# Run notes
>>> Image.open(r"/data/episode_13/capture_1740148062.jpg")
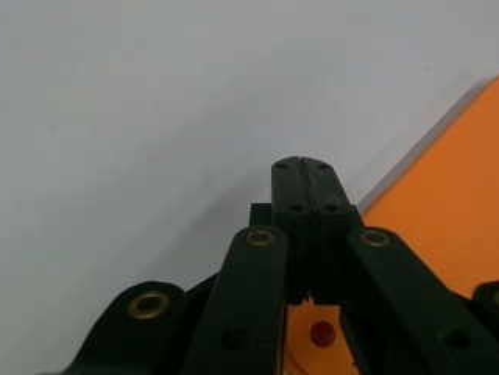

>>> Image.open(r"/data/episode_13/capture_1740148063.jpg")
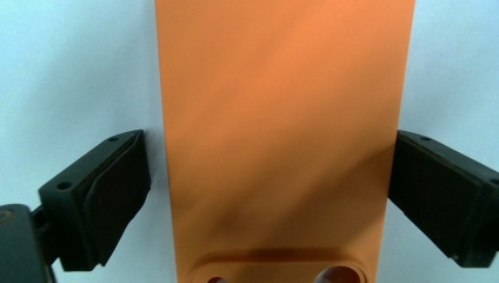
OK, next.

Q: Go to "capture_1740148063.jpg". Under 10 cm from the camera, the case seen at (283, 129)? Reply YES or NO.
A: YES
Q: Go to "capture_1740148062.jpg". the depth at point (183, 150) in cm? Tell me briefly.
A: About 14.2 cm.
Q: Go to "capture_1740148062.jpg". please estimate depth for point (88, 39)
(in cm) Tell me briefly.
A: About 16.1 cm.
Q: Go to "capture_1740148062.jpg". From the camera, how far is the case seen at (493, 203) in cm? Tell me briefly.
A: About 12.0 cm.
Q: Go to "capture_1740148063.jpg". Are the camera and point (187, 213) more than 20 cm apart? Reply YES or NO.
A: NO
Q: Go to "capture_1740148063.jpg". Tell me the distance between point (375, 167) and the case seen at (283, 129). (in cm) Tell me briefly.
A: Just about 3.2 cm.
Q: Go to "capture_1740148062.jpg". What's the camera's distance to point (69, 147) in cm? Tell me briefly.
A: Estimated at 14.4 cm.
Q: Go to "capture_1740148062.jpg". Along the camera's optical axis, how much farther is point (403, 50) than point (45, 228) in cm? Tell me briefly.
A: About 2.3 cm.
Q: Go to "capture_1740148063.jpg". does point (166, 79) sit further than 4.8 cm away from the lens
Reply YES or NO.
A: YES
